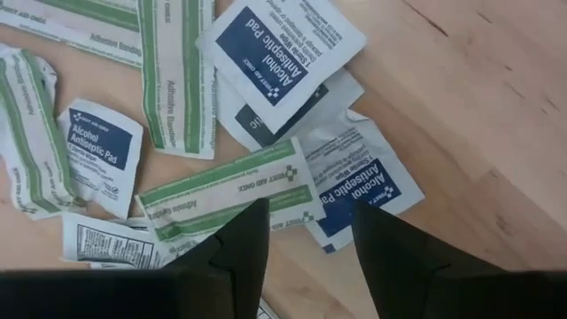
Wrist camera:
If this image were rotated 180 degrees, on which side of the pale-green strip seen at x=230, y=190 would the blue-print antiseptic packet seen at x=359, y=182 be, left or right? left
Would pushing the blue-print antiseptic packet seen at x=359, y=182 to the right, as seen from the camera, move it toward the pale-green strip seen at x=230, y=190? no
